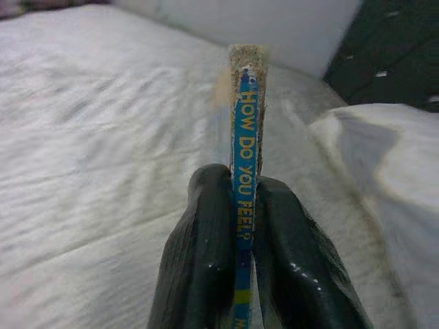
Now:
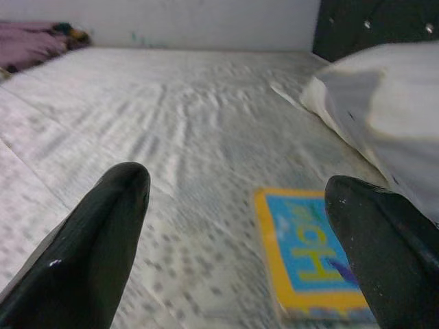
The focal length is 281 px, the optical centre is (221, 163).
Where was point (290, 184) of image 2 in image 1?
hidden
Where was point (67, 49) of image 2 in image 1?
[86, 0]
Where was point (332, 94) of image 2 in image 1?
[345, 135]
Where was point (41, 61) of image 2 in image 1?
[58, 6]
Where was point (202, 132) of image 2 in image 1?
[220, 136]
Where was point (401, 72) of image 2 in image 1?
[417, 139]
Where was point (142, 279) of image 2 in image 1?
hidden
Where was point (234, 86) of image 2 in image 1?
hidden
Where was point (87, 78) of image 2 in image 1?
[107, 41]
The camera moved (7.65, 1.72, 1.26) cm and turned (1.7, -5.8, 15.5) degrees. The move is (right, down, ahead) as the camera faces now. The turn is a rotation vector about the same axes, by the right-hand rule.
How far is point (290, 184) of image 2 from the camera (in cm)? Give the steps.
Same point in image 1: hidden, so can't triangulate
Depth by eye ~ 39.4 cm
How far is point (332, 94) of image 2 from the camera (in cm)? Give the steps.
Same point in image 1: (345, 135)
Lens distortion: small
Without the rotation = (345, 135) rotated by (-1.7, 5.8, -15.5) degrees = (368, 105)
Disparity in x = 368 - 332 = 36 px
Pixels from centre = 368 - 221 = 147 px
Depth = (focal length * move right - pixels from centre * move ahead) / disparity = (281 * 7.65 - 147 * 1.26) / 36 = (2149.65 - 185.22) / 36 = 1964.43 / 36 = 54.6 cm
